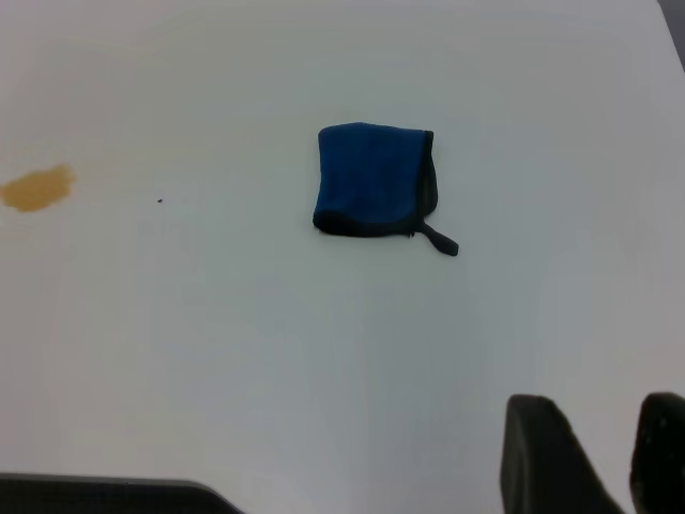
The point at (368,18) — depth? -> 72.0 cm
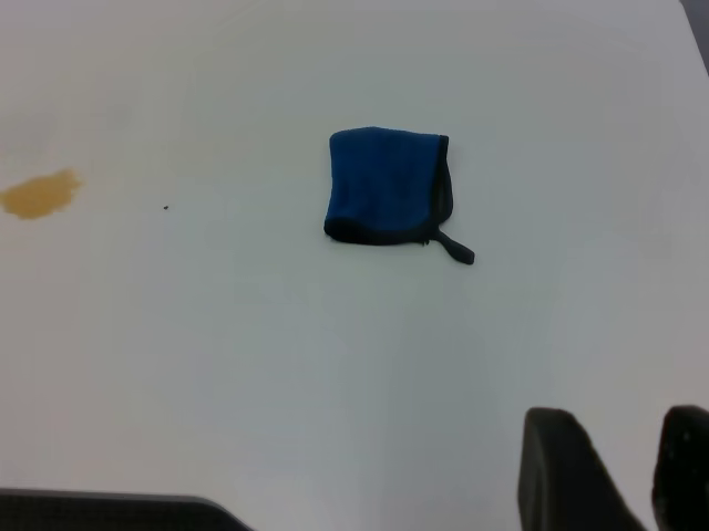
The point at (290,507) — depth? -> 45.5 cm
